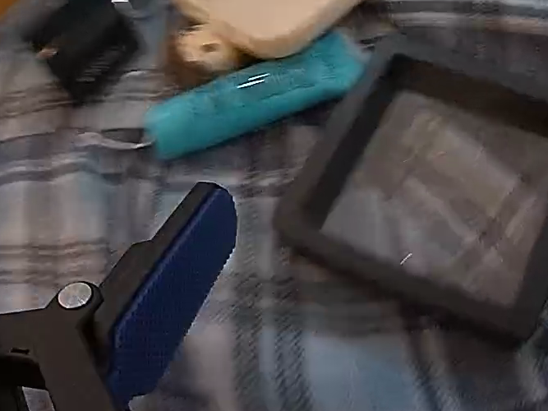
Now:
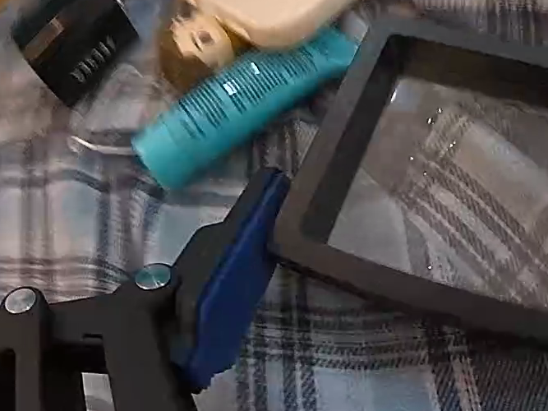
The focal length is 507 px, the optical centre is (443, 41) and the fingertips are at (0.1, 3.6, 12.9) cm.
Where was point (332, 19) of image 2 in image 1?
[320, 34]
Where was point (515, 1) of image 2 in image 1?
[481, 20]
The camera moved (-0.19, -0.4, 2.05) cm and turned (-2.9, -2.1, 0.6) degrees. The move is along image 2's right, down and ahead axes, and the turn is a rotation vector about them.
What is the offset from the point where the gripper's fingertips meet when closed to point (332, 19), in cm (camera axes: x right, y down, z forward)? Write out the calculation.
Match in image 1: (320, 34)
Lens distortion: small
With the camera's turn undone = (320, 34) rotated by (2.9, 2.1, -0.6) degrees = (339, 10)
Parallax in y = 10 - 19 = -9 px, too small to triangulate
Depth by eye ≈ 14.9 cm
Right of the camera = (x - centre x) × depth / focal length = (332 - 443) × 14.9 / 507 = -3.3 cm
Down from the camera = (y - centre y) × depth / focal length = (19 - 41) × 14.9 / 507 = -0.6 cm
Offset = (right, down, depth) - fingertips = (-3.3, -0.6, 14.9) - (0.1, 3.6, 12.9) = (-3.4, -4.2, 2.0) cm
Is that point where the fingertips would close? no
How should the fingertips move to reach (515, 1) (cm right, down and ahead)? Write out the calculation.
Match in image 1: (481, 20)
Lens distortion: small
With the camera's turn undone = (481, 20) rotated by (2.9, 2.1, -0.6) degrees = (500, -6)
Parallax in x = 500 - 515 = -15 px
Pixels from centre = 500 - 443 = 57 px
Depth = (focal length × move right - pixels from centre × move ahead) / parallax = (507 × (-0.19) - 57 × 2.05) / (-15) = (-96.33 - 116.85) / (-15) = -213.18 / (-15) = 14.2 cm
Right of the camera = (x - centre x) × depth / focal length = (515 - 443) × 14.2 / 507 = 2.0 cm
Down from the camera = (y - centre y) × depth / focal length = (1 - 41) × 14.2 / 507 = -1.1 cm
Offset = (right, down, depth) - fingertips = (2.0, -1.1, 14.2) - (0.1, 3.6, 12.9) = (1.9, -4.7, 1.3) cm
Is that point where the fingertips would close? no
